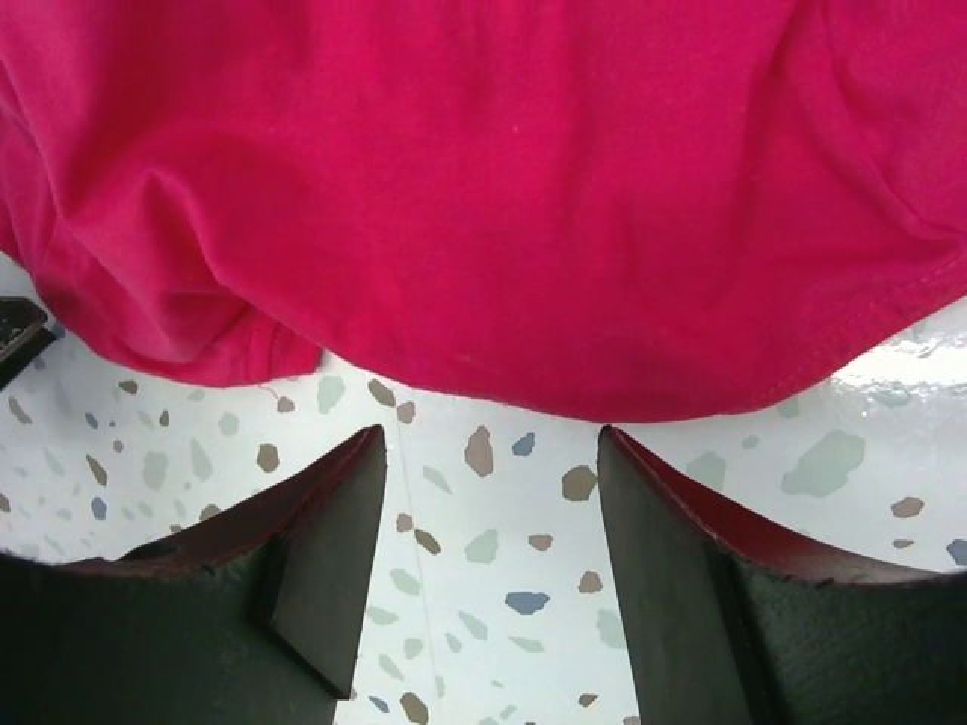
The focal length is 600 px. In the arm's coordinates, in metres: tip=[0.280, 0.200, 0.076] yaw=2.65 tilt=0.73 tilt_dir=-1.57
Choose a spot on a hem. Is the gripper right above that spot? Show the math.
Hem: at (605, 413)
Spot straight below the gripper: (551, 391)
Error right in the picture ≈ 0.017 m
Error up in the picture ≈ -0.007 m
Picture right, in the arm's axes = (cos(yaw), sin(yaw)) = (cos(2.65), sin(2.65)) = (-0.882, 0.472)
Picture up, in the arm's axes = (-sin(yaw), cos(yaw)) = (-0.472, -0.882)
Move = error right * picture right + error up * picture up = 0.017 * (-0.882, 0.472) + (-0.007) * (-0.472, -0.882) = (-0.012, 0.014) m
Target = tip + move = (0.280, 0.200) + (-0.012, 0.014) = (0.268, 0.214) m
Distance to move = sqrt((-0.012)^2 + 0.014^2) = 0.018 m
Lined up (within 0.02 m)? 0.018 < 0.02, so yes
